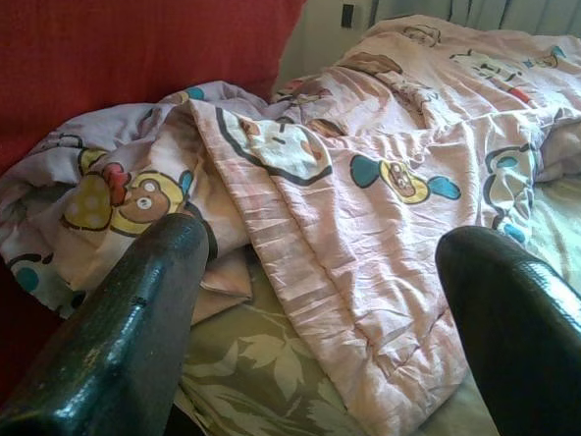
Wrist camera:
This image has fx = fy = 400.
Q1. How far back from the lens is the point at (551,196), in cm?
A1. It's 58.4 centimetres away.

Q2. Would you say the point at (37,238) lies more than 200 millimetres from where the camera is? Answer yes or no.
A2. yes

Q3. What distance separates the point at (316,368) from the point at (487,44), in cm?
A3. Somewhere around 112.1 centimetres.

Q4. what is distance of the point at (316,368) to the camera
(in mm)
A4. About 372 millimetres.

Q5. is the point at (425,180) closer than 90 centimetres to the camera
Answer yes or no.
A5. yes

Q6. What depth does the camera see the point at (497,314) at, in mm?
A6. Somewhere near 75 millimetres.

